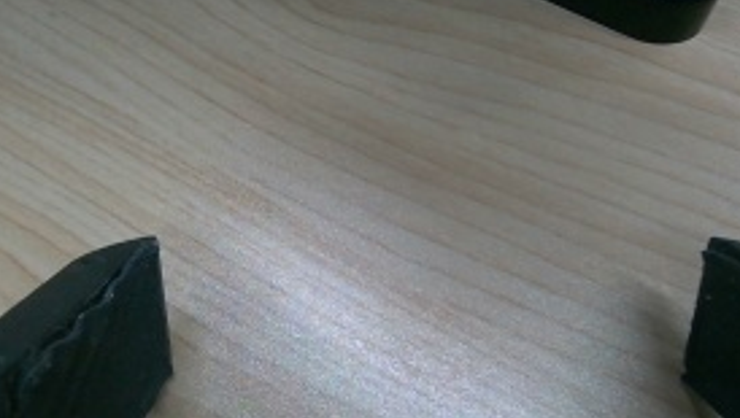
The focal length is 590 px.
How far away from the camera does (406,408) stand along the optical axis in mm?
93

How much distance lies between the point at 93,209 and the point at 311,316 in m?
0.048

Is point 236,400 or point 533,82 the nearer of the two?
point 236,400

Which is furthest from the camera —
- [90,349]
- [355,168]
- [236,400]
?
[355,168]

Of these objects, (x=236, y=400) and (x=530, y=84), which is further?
(x=530, y=84)

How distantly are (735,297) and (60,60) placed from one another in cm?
13.7

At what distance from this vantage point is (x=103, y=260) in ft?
0.245

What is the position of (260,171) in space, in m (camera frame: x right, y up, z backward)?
(-0.022, 0.007, -0.116)

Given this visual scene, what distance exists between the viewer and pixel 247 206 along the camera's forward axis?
0.370 feet

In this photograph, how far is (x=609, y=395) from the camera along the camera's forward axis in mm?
94

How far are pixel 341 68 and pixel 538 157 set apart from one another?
4.6 centimetres

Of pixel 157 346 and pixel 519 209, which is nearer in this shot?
pixel 157 346

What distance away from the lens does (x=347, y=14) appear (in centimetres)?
13.7

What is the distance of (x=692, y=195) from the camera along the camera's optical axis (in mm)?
112

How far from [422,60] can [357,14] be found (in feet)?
0.066

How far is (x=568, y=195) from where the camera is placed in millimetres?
112

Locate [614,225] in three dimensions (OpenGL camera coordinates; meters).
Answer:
(0.046, -0.003, -0.109)

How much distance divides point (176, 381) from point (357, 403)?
0.030 meters

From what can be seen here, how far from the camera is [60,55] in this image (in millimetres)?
133

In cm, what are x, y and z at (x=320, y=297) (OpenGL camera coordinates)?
(-0.9, -1.6, -10.3)

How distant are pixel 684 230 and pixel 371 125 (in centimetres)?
6.4

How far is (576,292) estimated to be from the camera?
10.3 cm

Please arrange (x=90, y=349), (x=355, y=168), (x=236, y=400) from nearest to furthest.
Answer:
1. (x=90, y=349)
2. (x=236, y=400)
3. (x=355, y=168)
